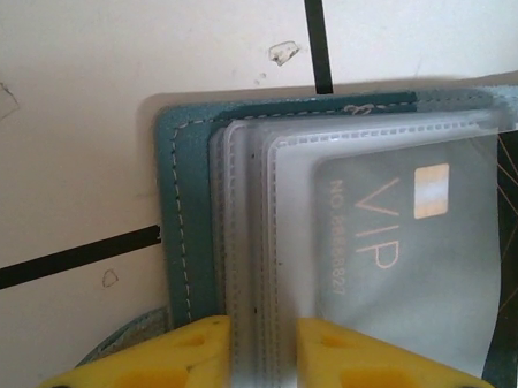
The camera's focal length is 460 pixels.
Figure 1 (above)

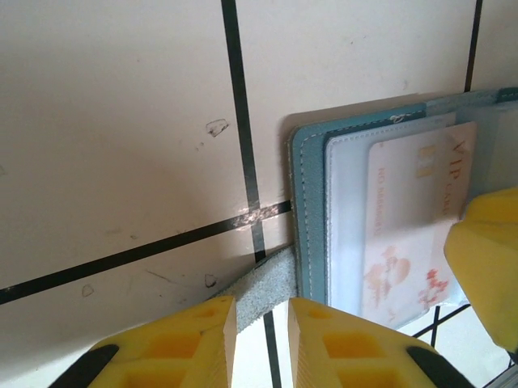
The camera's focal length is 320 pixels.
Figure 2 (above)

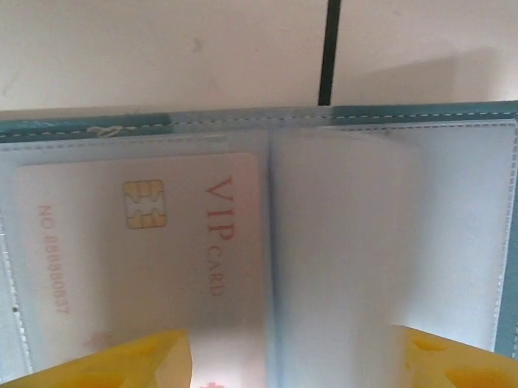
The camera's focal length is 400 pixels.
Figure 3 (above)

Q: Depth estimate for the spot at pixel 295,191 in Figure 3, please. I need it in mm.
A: 96 mm
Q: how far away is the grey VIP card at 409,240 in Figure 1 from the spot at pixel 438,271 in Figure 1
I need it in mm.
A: 11 mm
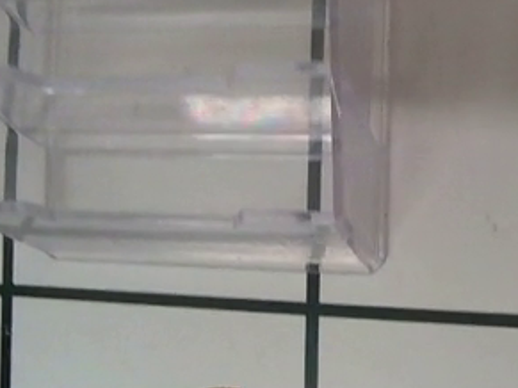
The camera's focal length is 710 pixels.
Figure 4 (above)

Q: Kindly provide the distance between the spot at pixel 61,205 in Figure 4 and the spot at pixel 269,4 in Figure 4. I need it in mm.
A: 89 mm
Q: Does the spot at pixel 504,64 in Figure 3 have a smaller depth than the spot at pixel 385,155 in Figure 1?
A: no
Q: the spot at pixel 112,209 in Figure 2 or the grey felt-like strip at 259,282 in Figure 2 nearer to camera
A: the spot at pixel 112,209 in Figure 2
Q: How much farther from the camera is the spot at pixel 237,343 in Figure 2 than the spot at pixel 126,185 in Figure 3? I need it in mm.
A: 26 mm
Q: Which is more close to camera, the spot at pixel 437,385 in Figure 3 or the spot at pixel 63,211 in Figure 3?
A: the spot at pixel 437,385 in Figure 3
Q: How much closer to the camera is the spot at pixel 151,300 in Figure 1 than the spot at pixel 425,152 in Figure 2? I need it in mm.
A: 25 mm
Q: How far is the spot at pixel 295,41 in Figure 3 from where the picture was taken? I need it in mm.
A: 105 mm
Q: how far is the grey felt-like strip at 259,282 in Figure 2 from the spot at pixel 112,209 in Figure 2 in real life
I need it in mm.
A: 54 mm
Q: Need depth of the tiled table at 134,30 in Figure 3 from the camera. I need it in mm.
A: 95 mm
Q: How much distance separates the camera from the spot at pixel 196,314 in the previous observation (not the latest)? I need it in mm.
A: 99 mm
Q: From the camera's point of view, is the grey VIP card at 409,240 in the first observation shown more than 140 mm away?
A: no
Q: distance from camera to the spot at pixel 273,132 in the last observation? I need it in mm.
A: 206 mm
